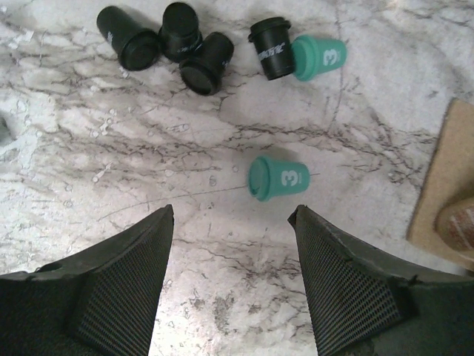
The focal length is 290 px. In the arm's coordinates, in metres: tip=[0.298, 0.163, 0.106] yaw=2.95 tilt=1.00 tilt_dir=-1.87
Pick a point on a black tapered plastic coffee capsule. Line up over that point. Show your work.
Black tapered plastic coffee capsule: at (135, 44)
Spot straight below the gripper: (214, 213)
Error right in the image ≈ -0.060 m
Error up in the image ≈ 0.122 m
Image right, in the arm's axes = (cos(yaw), sin(yaw)) = (cos(2.95), sin(2.95)) = (-0.982, 0.190)
Image up, in the arm's axes = (-sin(yaw), cos(yaw)) = (-0.190, -0.982)
Move = error right · image right + error up · image up = -0.060 · (-0.982, 0.190) + 0.122 · (-0.190, -0.982) = (0.036, -0.131) m
Target = tip + move = (0.298, 0.163) + (0.036, -0.131) = (0.334, 0.032) m
Length of the move = √(0.036² + (-0.131)²) = 0.136 m
Lined up already (within 0.02 m)? 0.136 ≥ 0.02, so no
